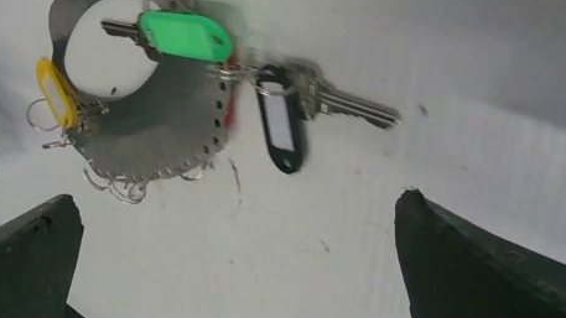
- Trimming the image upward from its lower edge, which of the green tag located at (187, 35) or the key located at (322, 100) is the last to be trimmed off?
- the green tag
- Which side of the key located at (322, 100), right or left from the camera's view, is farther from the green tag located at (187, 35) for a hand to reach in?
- right
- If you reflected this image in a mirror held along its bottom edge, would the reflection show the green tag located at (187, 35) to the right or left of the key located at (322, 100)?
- left
